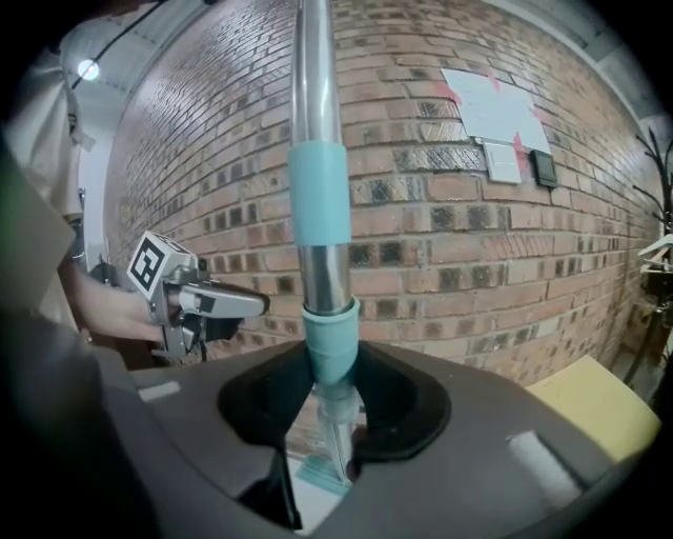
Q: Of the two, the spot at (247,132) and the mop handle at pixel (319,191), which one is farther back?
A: spot at (247,132)
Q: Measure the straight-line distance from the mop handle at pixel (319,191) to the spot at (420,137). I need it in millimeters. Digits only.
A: 348
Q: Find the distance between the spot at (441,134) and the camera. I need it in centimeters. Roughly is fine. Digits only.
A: 24
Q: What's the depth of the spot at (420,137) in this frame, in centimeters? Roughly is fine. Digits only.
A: 25
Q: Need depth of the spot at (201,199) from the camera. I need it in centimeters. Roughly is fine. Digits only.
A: 40
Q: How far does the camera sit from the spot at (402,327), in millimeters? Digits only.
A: 332
